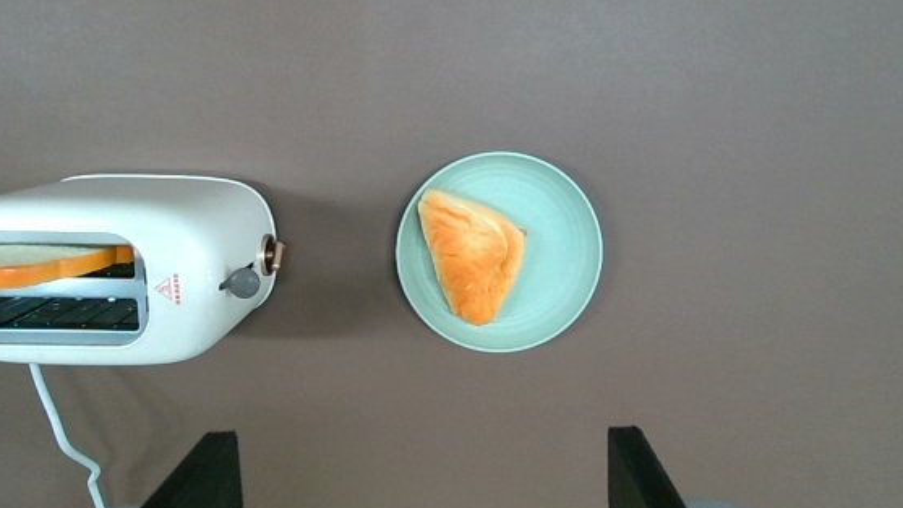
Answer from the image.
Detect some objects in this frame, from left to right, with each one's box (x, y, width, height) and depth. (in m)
light green plate: [396, 153, 207, 199], 0.615 m
bread slice: [418, 190, 107, 136], 0.575 m

